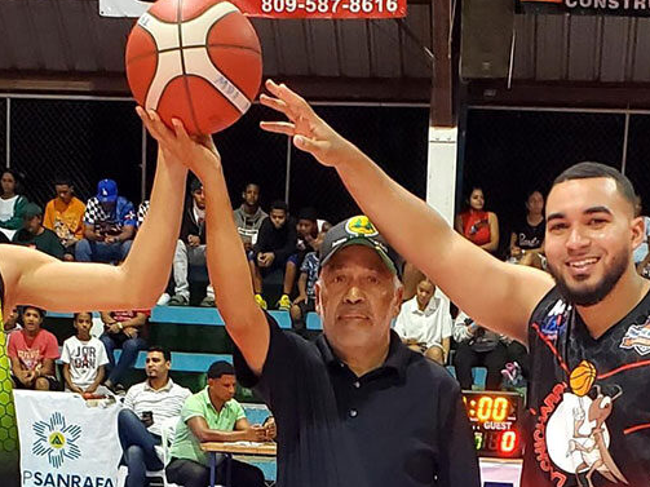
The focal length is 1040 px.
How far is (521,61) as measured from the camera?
13.7 m

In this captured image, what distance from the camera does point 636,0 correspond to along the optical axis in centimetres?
1074

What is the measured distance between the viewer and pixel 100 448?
9071mm

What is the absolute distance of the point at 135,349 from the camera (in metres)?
10.7

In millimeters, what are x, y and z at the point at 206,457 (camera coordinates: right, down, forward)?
(-953, 1719, 8257)

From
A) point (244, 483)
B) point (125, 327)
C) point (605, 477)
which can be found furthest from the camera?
point (125, 327)

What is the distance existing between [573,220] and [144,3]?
8.67 m

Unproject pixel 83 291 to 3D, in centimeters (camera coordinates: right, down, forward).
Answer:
(-67, 13, 285)

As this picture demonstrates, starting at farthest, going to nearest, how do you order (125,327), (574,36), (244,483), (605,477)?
(574,36) > (125,327) > (244,483) > (605,477)

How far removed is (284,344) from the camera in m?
2.78

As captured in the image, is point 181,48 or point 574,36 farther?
point 574,36

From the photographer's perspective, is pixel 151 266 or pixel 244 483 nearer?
pixel 151 266

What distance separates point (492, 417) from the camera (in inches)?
291

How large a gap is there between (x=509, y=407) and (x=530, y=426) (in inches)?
184

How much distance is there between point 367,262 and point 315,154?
326mm

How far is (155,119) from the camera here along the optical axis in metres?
2.75

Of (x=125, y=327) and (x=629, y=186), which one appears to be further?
(x=125, y=327)

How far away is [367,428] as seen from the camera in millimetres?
2716

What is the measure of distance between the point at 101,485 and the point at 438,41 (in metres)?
6.13

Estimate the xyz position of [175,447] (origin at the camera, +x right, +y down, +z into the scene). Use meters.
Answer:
(-1.21, 1.65, 8.30)

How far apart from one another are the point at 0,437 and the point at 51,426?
6696 mm

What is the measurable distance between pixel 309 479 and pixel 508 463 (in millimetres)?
4893

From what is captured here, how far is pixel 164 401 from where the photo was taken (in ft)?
29.8
